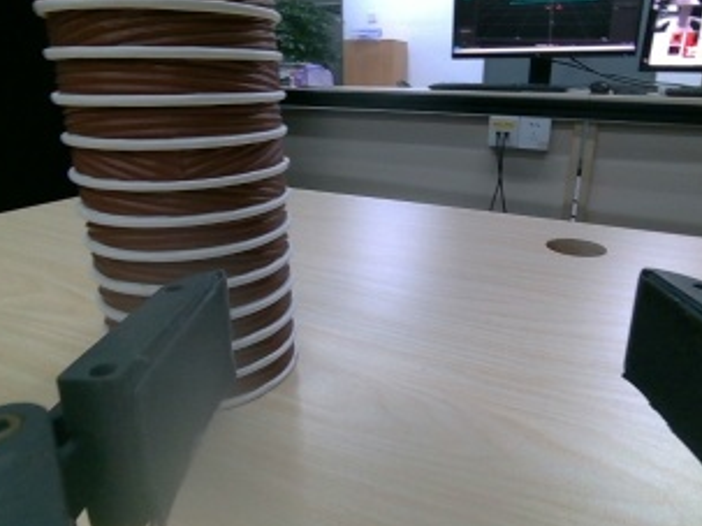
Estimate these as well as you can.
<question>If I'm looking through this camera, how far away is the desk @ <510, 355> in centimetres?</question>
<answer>25.4 cm.</answer>
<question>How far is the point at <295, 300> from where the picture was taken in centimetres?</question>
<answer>33.1 cm.</answer>
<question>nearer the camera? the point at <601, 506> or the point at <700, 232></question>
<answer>The point at <601, 506>.</answer>
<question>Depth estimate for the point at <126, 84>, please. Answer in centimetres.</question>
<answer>17.5 cm.</answer>
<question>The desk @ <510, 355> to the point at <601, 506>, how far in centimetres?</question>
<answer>9.7 cm.</answer>
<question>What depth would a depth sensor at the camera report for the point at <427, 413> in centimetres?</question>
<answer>21.2 cm.</answer>
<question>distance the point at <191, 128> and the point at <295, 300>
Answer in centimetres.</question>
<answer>16.6 cm.</answer>
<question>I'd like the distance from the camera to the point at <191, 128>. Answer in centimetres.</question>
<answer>18.3 cm.</answer>
